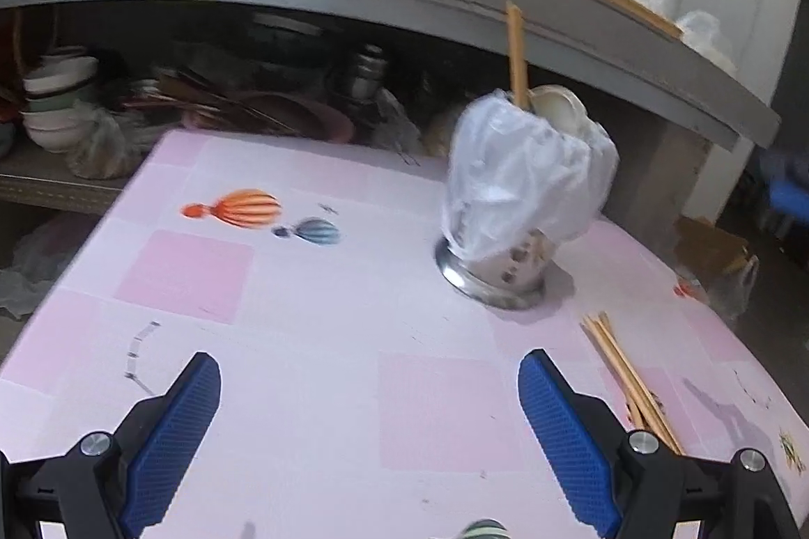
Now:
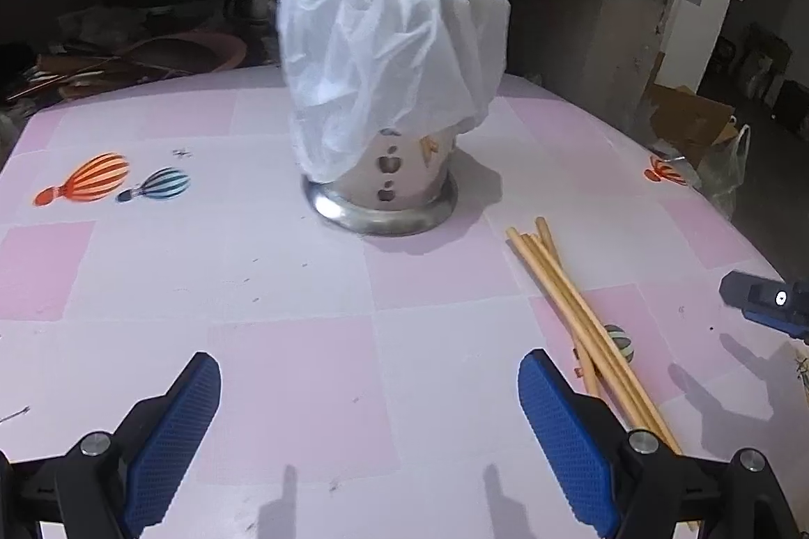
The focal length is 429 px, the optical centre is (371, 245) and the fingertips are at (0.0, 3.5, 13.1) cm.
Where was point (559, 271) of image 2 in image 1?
[619, 351]
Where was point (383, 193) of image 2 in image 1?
[507, 276]
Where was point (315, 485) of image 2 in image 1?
[469, 474]
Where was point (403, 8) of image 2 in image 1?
[567, 150]
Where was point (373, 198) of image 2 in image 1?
[499, 278]
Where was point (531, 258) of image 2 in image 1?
[601, 339]
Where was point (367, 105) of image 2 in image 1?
[529, 212]
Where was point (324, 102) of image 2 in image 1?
[492, 200]
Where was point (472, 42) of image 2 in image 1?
[596, 181]
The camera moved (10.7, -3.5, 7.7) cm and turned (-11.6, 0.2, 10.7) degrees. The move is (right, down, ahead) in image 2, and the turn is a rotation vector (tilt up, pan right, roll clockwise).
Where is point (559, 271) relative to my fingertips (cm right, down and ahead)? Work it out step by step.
Match in image 1: (619, 351)
Lens distortion: too large to triangulate
Estimated depth ~ 26.8 cm
Right of the camera ~ 12.6 cm
Down from the camera ~ 1.8 cm
Offset = (right, down, depth) - fingertips = (12.6, 1.8, 26.8) - (0.0, 3.5, 13.1) = (12.6, -1.7, 13.7) cm
Would the fingertips close on that exact spot? no
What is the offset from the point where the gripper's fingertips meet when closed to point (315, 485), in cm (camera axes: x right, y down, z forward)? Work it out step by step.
Match in image 1: (469, 474)
Lens distortion: too large to triangulate
Estimated depth ~ 17.6 cm
Right of the camera ~ -2.6 cm
Down from the camera ~ 11.2 cm
Offset = (right, down, depth) - fingertips = (-2.6, 11.2, 17.6) - (0.0, 3.5, 13.1) = (-2.6, 7.7, 4.5) cm
Would the fingertips close on that exact spot? no
